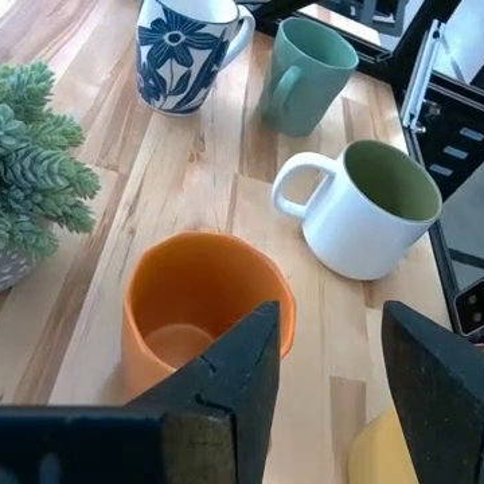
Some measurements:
Question: sideways move needed to align with the orange mug? A rough figure will do.
Answer: left by 7 cm

Question: gripper pushed 7 cm where it points... still short of the orange mug? Answer yes or no.
Answer: yes

